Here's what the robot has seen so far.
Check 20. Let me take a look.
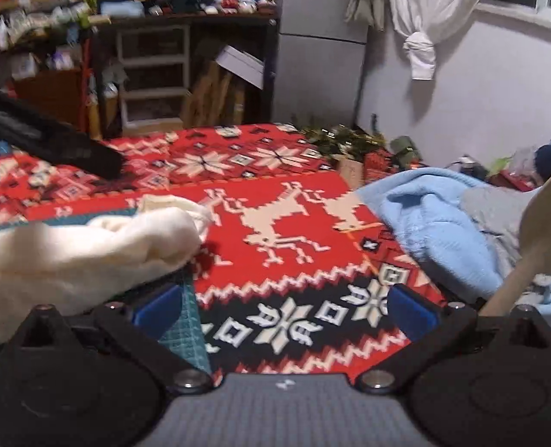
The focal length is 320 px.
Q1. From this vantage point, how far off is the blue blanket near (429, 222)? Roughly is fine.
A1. 0.37 metres from the camera.

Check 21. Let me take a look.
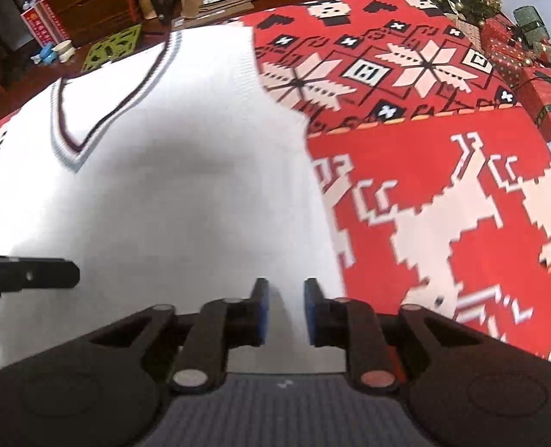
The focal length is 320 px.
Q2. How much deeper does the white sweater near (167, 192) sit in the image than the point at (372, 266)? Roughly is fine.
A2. The gap is 0.04 metres.

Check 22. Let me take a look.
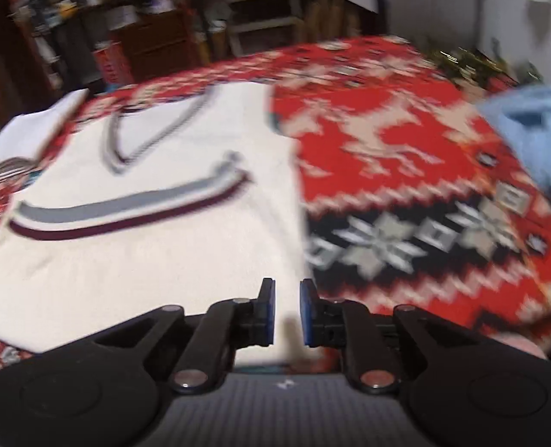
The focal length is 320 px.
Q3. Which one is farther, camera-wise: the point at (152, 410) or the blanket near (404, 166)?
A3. I'd go with the blanket near (404, 166).

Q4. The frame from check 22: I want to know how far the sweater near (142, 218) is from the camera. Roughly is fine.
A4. Roughly 0.29 metres from the viewpoint.

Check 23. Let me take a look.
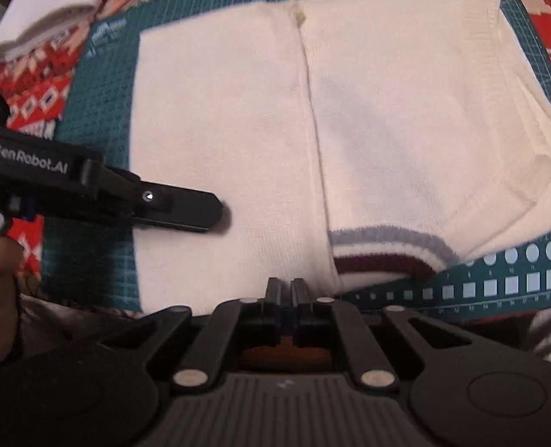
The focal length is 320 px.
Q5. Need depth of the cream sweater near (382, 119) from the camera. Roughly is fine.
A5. Somewhere near 0.18 metres.

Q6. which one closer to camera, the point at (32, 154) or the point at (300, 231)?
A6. Should be the point at (32, 154).

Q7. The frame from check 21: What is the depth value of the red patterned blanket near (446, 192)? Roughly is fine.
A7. Close to 0.18 metres.

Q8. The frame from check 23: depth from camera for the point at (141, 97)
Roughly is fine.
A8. Somewhere near 0.21 metres.

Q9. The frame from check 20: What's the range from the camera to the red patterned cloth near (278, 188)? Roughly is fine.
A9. Somewhere near 0.46 metres.

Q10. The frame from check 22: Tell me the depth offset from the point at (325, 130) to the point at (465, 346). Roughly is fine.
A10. -0.27 metres, approximately.

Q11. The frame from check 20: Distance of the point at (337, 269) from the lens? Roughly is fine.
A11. Approximately 0.34 metres.

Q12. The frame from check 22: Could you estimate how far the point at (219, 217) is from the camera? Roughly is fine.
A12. Roughly 0.26 metres.

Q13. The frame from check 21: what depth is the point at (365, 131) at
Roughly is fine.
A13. 0.21 metres or so.

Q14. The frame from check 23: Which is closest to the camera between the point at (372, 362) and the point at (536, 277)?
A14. Closer: the point at (372, 362)

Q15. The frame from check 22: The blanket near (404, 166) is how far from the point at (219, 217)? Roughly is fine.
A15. I'd say 0.17 metres.

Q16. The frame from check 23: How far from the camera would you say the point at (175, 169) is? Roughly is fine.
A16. Close to 0.20 metres.

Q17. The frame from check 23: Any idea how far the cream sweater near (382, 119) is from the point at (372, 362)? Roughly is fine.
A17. Approximately 0.16 metres.

